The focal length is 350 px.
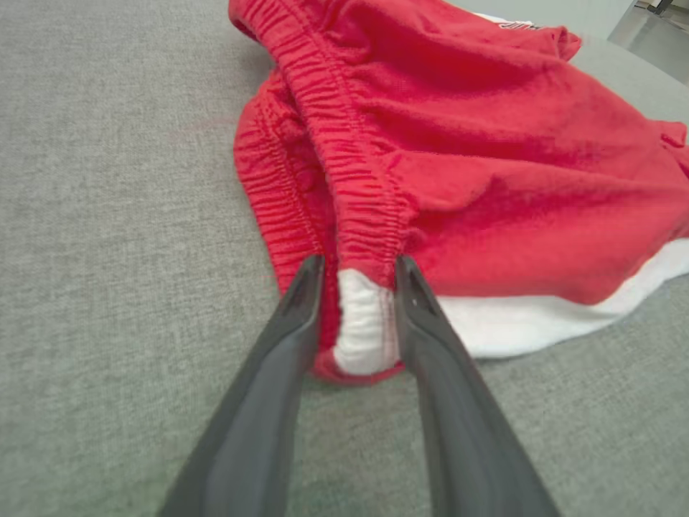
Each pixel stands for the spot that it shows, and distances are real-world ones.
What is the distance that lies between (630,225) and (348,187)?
11.8cm

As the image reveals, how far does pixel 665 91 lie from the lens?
1.150ft

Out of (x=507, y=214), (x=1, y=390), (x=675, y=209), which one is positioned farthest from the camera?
(x=675, y=209)

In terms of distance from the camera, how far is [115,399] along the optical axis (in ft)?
0.272

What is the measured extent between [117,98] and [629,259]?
0.215m

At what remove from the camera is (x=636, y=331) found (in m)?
0.133

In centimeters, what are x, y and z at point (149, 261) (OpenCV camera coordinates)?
(-5.7, 0.1, 10.3)

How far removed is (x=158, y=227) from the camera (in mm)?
109

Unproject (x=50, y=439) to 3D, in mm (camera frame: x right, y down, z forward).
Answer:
(-65, 40, 76)

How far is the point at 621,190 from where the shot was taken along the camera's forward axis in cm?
14.0

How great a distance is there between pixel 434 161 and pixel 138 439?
0.117 metres

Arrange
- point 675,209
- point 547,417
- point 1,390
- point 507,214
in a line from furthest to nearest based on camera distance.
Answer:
point 675,209
point 507,214
point 547,417
point 1,390

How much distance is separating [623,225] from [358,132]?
11.3cm

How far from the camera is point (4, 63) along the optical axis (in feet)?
0.454

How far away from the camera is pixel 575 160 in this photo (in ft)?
0.482

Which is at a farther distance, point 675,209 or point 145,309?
point 675,209

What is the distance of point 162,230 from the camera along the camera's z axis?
10.9cm

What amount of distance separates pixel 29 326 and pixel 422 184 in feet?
0.383

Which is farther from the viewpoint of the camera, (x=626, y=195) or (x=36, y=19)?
(x=36, y=19)

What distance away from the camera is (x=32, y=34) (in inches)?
6.11

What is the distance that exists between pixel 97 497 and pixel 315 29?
15.3cm

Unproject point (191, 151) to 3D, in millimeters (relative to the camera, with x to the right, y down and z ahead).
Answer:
(-57, -41, 130)

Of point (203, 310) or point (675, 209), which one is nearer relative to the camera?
point (203, 310)
